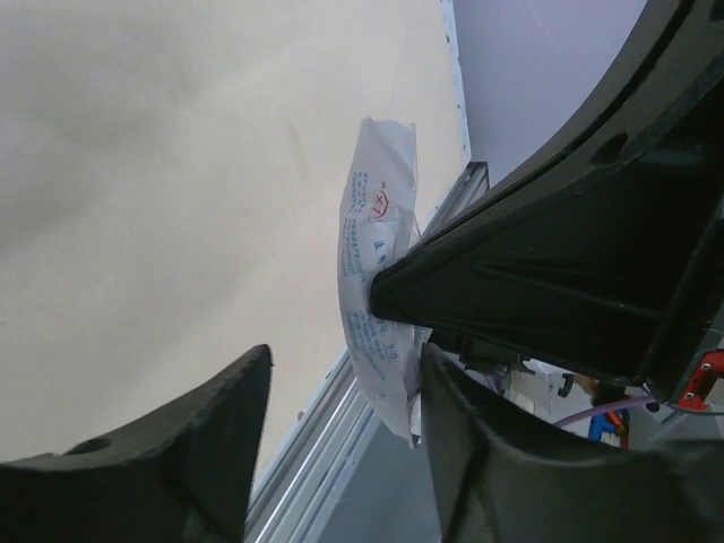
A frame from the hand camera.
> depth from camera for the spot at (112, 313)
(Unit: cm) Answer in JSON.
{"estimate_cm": 22.5}
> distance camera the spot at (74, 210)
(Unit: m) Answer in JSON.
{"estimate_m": 0.203}
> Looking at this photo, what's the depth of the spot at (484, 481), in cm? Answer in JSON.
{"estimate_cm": 7.1}
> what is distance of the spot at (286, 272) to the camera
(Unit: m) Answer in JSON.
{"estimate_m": 0.337}
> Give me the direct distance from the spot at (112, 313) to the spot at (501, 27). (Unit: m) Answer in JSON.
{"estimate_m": 0.549}
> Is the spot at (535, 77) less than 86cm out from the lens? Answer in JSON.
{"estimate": true}
